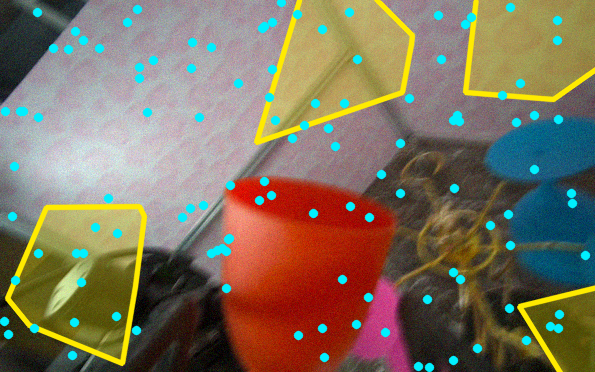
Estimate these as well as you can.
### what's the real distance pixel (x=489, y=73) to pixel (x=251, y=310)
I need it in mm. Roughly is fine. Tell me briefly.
About 671 millimetres.

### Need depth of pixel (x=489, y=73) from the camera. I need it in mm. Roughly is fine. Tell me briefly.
Depth: 476 millimetres.

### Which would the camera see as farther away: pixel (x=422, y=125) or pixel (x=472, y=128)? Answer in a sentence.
Pixel (x=422, y=125) is the farther one.

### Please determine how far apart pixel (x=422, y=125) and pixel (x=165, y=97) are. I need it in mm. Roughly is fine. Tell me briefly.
About 872 millimetres.

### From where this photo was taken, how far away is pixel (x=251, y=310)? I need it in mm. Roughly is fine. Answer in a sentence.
I'd say 89 millimetres.

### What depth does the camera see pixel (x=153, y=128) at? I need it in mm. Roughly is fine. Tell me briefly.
Looks like 629 millimetres.

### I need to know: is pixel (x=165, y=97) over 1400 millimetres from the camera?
no

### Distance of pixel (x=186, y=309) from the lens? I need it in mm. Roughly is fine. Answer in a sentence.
It's 91 millimetres away.

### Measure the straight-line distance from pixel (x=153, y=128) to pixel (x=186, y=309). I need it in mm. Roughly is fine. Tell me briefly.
Close to 694 millimetres.

